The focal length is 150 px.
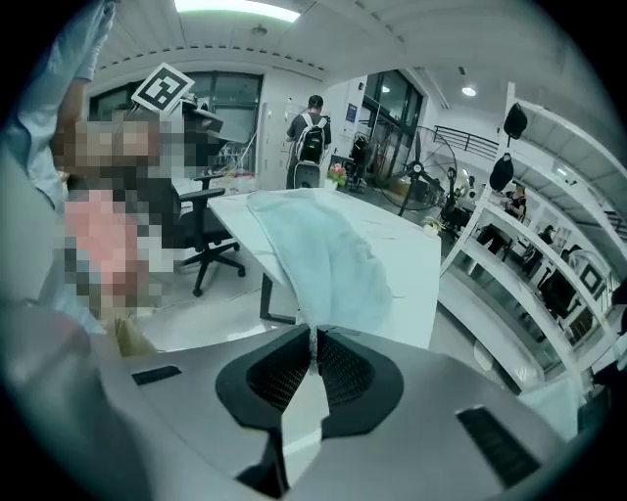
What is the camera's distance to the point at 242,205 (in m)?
0.441

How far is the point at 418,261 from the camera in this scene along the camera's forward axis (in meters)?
0.345

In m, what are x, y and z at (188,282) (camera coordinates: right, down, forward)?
(-1.048, 0.239, 1.003)

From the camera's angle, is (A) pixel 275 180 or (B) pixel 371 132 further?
(B) pixel 371 132

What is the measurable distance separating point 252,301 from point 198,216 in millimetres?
669

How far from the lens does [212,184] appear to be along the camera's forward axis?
216.6 centimetres

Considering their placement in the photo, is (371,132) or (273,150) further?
(371,132)

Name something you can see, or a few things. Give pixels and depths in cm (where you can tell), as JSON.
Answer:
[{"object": "table", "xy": [416, 250], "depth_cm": 39.9}, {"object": "towel", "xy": [324, 254]}]

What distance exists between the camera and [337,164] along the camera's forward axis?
731 mm

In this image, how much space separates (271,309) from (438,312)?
4.894 ft

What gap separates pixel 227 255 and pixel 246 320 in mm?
731

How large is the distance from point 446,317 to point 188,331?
210.8 cm

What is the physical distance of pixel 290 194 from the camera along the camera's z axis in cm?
63.8

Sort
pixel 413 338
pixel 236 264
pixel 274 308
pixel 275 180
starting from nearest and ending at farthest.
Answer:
pixel 413 338 → pixel 274 308 → pixel 236 264 → pixel 275 180

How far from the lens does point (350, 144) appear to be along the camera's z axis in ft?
10.712

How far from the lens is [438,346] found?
853mm

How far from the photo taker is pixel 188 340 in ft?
2.239

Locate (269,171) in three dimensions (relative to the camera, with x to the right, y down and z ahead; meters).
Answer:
(-0.820, -1.511, 2.459)
